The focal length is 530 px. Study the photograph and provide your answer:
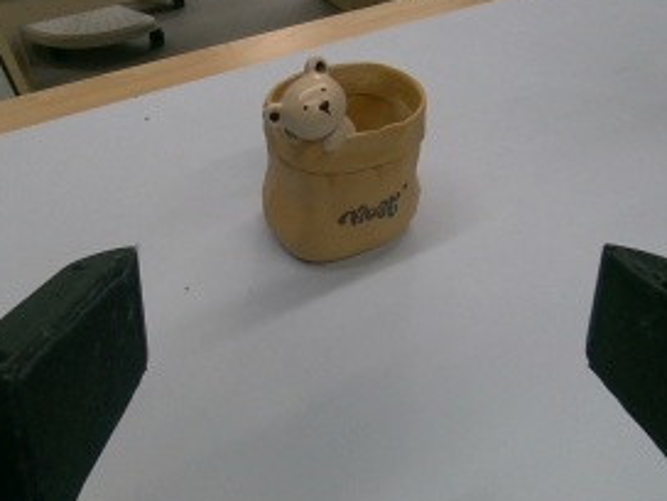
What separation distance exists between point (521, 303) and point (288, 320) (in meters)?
0.114

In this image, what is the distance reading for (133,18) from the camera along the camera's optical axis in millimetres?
1752

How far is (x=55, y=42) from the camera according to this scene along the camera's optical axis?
5.567ft

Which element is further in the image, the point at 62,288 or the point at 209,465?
the point at 209,465

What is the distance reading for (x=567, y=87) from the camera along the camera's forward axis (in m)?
0.411

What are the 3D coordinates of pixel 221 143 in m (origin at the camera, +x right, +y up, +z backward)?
(-0.077, 0.074, -0.362)

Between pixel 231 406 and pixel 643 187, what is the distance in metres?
0.271

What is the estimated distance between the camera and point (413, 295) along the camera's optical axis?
26.8cm

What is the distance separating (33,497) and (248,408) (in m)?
0.167

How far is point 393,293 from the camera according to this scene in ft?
0.881

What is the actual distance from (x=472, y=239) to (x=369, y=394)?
0.112m

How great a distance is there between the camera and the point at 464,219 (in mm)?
307

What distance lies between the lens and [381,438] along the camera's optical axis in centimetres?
21.6

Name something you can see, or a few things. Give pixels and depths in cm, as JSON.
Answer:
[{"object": "cup", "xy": [344, 163], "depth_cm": 23.7}]

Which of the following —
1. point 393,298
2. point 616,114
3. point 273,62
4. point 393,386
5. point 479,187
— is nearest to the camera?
point 393,386

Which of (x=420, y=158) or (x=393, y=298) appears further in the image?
(x=420, y=158)

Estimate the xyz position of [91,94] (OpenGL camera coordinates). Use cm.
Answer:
(-21.0, 13.5, -44.8)

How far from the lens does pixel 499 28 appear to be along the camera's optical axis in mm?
487
